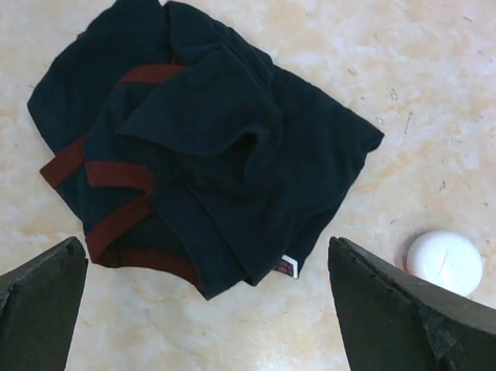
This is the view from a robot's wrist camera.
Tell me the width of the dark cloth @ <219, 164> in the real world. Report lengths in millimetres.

231

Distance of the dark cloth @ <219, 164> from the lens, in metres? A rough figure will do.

0.28

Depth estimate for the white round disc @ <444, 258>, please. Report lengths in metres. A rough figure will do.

0.28

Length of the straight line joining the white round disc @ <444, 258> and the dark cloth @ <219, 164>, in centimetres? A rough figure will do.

17

